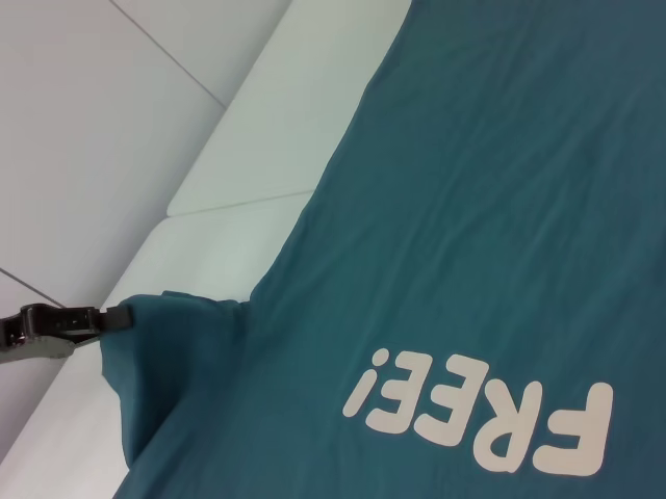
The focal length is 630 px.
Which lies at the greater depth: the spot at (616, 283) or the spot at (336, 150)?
The spot at (336, 150) is the farther one.

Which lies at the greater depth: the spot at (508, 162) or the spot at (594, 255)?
The spot at (508, 162) is the farther one.

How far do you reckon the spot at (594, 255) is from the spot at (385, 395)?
Just about 15.2 cm.

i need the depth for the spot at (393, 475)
Its depth is about 36.2 cm.

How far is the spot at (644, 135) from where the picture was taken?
Roughly 38.4 cm.

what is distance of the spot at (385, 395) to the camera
Roughly 40.2 cm.

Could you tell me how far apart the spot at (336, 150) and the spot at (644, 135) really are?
They're about 31.9 cm apart.

